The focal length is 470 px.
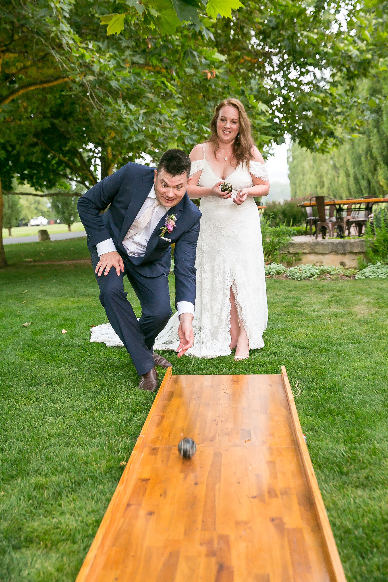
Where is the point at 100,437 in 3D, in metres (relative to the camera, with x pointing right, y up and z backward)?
(-0.58, -0.91, -2.91)

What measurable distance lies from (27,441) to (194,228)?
1.95 metres

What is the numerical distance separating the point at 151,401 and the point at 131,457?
107cm

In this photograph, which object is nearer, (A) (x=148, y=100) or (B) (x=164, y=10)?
(B) (x=164, y=10)

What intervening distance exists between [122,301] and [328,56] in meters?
9.41

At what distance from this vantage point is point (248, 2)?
10.1m

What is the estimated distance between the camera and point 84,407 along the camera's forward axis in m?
3.36

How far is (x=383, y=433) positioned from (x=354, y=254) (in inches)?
276

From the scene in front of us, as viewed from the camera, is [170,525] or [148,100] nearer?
[170,525]

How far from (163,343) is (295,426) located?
2456 mm

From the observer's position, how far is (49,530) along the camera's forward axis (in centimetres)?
206

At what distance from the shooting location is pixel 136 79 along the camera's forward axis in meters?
8.00

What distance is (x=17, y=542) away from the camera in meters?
1.98

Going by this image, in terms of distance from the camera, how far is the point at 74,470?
8.31 feet

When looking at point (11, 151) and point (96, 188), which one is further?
point (11, 151)

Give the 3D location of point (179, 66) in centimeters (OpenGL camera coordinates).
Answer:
(-28, 441, -920)

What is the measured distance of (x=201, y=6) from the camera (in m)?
2.57

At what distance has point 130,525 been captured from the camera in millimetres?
1933

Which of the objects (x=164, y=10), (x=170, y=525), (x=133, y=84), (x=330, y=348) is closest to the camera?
(x=170, y=525)

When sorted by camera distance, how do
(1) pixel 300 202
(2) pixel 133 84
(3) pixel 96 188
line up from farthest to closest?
(1) pixel 300 202
(2) pixel 133 84
(3) pixel 96 188

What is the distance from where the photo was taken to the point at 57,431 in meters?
3.00

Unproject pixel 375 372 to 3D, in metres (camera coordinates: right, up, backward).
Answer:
(1.49, -0.67, -3.84)

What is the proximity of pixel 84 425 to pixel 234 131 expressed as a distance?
291cm
